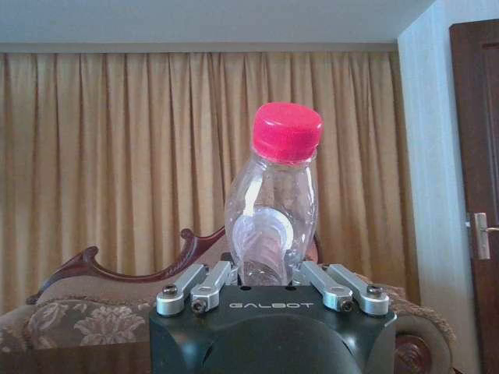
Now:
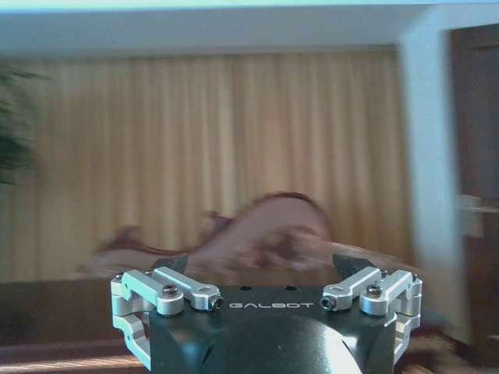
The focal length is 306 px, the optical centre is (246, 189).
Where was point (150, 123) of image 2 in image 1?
[118, 128]
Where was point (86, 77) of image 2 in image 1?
[43, 75]
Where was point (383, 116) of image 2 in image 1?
[378, 122]
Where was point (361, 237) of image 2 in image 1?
[356, 256]
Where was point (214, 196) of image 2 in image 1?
[191, 212]
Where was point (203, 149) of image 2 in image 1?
[179, 158]
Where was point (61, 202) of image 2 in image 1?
[11, 219]
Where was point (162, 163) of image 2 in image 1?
[132, 174]
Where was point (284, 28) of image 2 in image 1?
[269, 21]
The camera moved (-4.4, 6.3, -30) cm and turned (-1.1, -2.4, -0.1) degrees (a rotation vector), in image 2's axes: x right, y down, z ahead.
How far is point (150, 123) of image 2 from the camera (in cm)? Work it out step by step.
Match in image 1: (118, 128)
Lens distortion: small
With the camera's turn undone = (118, 128) rotated by (1.1, 2.4, 0.1) degrees = (132, 123)
Parallax in x = 132 - 150 = -18 px
Pixels from centre = 132 - 246 = -114 px
Depth = (focal length * move right - pixels from centre * move ahead) / parallax = (306 * (-4.4) - (-114) * (-30)) / (-18) = (-1346.4 - 3420) / (-18) = -4766.4 / (-18) = 264.8 cm
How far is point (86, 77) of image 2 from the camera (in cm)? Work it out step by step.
Match in image 1: (43, 75)
Lens distortion: small
With the camera's turn undone = (43, 75) rotated by (1.1, 2.4, 0.1) degrees = (60, 71)
Parallax in x = 60 - 86 = -26 px
Pixels from centre = 60 - 246 = -186 px
Depth = (focal length * move right - pixels from centre * move ahead) / parallax = (306 * (-4.4) - (-186) * (-30)) / (-26) = (-1346.4 - 5580) / (-26) = -6926.4 / (-26) = 266.4 cm
